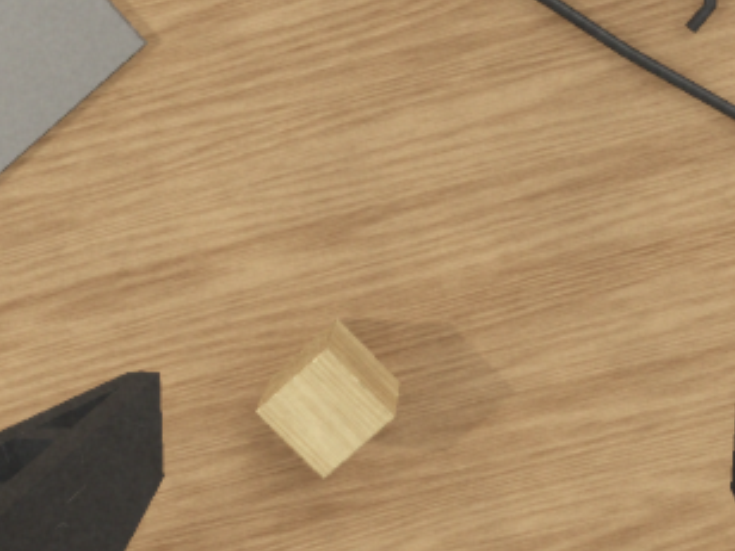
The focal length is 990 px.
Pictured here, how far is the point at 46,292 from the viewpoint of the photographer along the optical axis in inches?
15.79

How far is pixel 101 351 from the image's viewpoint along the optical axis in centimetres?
40.6

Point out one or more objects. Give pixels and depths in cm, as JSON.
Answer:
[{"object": "cube", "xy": [330, 399], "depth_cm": 36.5}]

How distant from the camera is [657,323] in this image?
385 millimetres

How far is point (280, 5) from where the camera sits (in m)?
0.364

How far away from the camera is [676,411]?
394 mm
